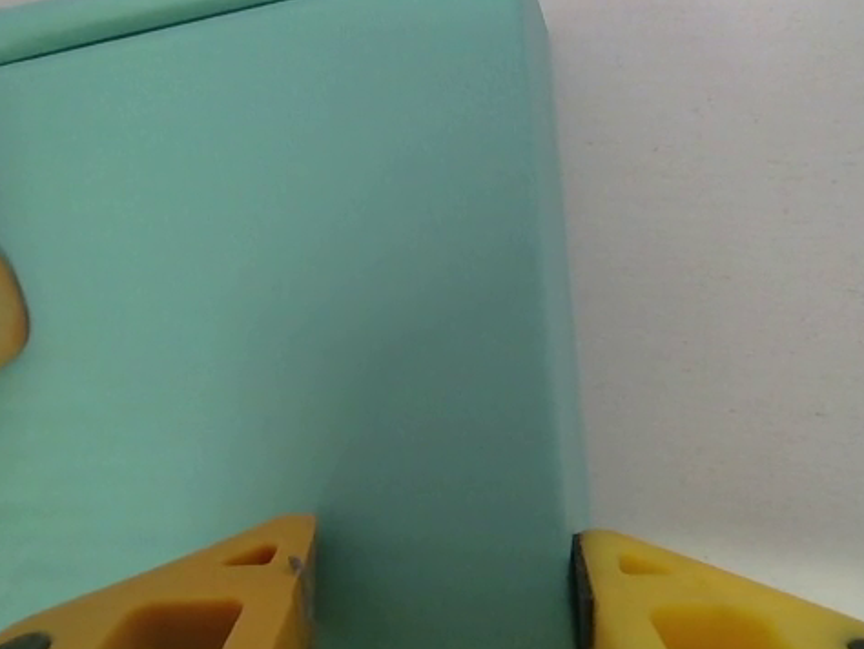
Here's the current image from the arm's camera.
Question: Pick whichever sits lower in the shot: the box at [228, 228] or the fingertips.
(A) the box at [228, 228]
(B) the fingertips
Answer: B

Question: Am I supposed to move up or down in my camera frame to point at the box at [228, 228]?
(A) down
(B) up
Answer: B

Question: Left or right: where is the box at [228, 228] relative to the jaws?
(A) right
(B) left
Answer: B

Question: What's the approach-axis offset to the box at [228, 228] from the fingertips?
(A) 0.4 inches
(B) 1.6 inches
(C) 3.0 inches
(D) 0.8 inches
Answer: D

